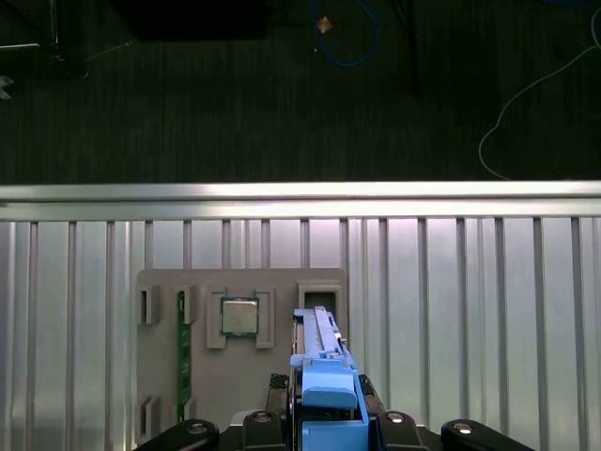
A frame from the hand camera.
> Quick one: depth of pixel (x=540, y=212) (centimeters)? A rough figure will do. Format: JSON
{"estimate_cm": 38}
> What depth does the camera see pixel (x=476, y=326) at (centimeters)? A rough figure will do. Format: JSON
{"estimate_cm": 37}
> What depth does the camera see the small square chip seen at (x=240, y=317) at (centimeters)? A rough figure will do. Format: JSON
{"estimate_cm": 35}
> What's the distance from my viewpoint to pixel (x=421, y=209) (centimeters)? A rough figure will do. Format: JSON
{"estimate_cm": 38}
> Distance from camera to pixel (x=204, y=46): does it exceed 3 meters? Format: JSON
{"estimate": false}
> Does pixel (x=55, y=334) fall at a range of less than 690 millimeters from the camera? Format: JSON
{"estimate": true}
